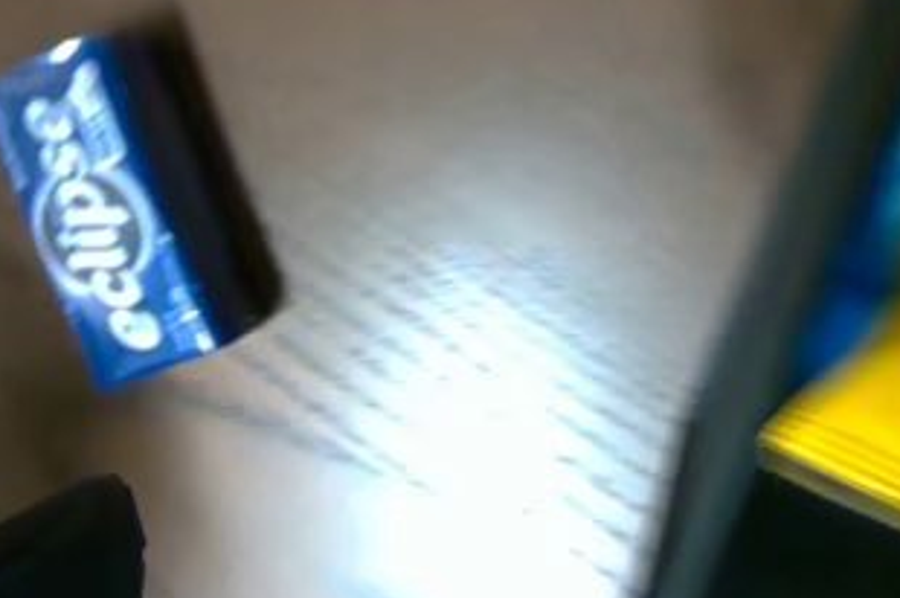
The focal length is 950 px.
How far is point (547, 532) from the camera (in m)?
0.227
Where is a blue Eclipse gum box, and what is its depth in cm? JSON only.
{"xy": [158, 259], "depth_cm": 21.1}
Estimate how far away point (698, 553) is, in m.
0.140
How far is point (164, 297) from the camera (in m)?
0.213
